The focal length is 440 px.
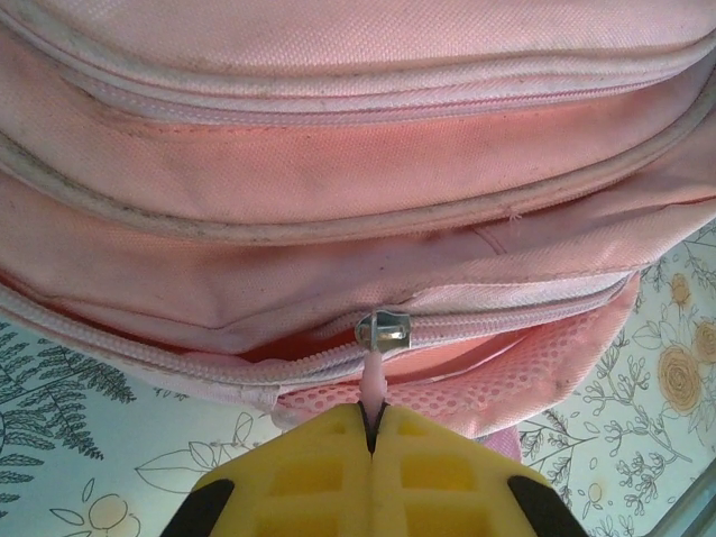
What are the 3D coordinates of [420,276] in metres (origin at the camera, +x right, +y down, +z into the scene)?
(0.016, 0.002, 0.112)

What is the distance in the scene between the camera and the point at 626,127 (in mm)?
141

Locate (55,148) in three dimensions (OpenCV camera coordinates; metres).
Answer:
(-0.064, -0.025, 0.092)

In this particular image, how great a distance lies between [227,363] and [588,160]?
4.80 inches

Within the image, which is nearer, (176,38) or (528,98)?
(176,38)

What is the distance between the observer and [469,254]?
0.390ft

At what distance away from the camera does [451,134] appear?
0.381ft

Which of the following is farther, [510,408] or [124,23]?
[510,408]

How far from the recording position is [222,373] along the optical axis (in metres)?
0.109

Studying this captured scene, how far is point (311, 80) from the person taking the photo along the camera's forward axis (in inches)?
3.76

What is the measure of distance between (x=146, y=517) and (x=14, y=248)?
0.096m

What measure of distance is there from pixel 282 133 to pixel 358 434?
0.068m

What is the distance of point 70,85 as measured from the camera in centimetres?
8.9

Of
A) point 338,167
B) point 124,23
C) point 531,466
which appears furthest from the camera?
point 531,466

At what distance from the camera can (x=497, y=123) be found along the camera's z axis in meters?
0.122

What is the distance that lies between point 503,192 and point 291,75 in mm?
67

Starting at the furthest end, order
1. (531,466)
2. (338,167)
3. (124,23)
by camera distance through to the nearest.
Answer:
(531,466) > (338,167) > (124,23)

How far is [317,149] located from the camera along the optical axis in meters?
0.105

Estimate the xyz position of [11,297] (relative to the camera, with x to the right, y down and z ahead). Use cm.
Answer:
(-8.1, 0.7, 10.2)

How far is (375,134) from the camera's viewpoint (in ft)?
0.357

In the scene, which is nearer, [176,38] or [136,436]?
[176,38]

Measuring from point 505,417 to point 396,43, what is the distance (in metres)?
0.105
